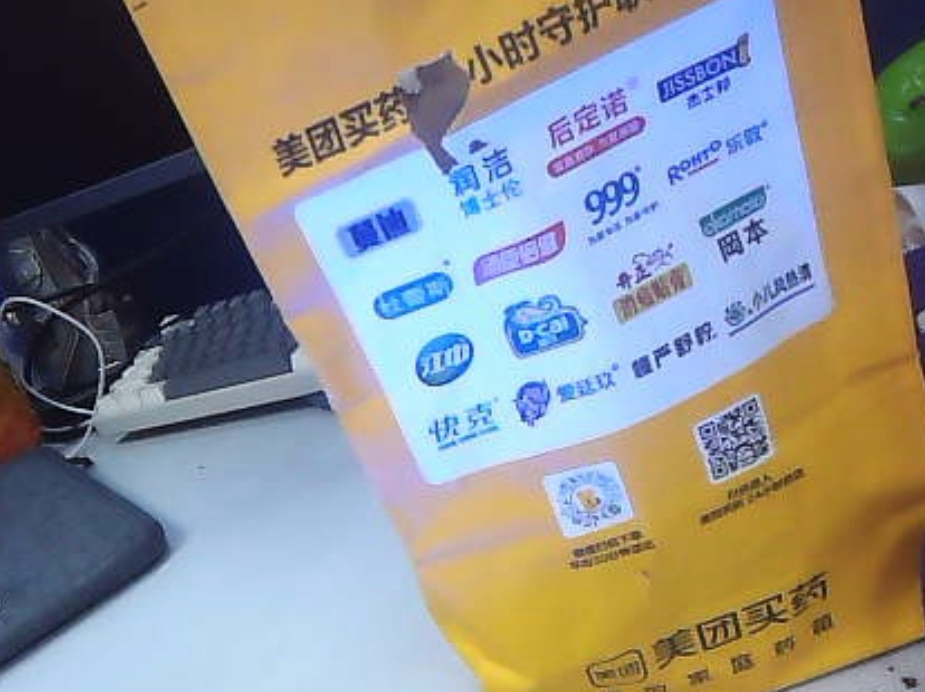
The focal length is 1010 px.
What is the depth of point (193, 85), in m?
0.227
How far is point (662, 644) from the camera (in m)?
0.301
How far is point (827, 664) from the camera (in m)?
0.313
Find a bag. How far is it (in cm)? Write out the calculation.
Location: (582, 264)
Opposite edges: (317, 367), (900, 262)
Size in the image = sqrt((900 - 317)**2 + (367 - 262)**2) = 592 px
True size ~ 15.0 cm
Distance = focal length * true size / size in the image = 1010 * 15.0 / 592 = 25.6 cm
